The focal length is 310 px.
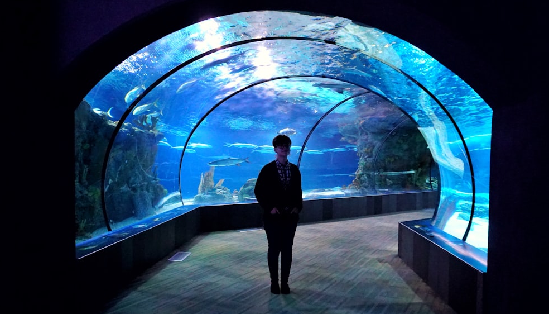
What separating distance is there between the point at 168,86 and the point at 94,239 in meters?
3.94

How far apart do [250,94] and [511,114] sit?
1321 cm

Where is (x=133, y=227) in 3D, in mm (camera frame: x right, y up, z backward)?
(-2562, -1284, -5580)

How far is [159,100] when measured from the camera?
7.50m

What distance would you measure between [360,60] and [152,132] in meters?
5.52

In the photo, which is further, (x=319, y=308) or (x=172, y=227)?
(x=172, y=227)

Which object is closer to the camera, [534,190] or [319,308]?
[534,190]

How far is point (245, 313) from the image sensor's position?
357cm

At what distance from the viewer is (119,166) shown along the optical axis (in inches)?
286

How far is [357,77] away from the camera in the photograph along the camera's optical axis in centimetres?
764

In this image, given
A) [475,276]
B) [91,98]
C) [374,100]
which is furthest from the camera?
[374,100]

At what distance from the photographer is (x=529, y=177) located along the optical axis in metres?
2.45

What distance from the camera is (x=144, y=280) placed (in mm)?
4721

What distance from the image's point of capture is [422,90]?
18.9ft

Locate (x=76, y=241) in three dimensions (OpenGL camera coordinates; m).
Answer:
(-3.87, -1.64, -6.01)

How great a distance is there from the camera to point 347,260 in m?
5.83

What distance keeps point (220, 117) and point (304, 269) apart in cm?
1708

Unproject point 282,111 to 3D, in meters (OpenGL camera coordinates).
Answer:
(0.47, 2.62, -17.63)

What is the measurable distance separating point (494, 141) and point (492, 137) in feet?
0.21

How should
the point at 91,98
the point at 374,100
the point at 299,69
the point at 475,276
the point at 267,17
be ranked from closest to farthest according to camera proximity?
the point at 475,276
the point at 267,17
the point at 91,98
the point at 299,69
the point at 374,100

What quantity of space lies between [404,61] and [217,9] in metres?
3.80

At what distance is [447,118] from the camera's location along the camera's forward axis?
569 centimetres

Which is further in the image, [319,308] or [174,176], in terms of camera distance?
[174,176]
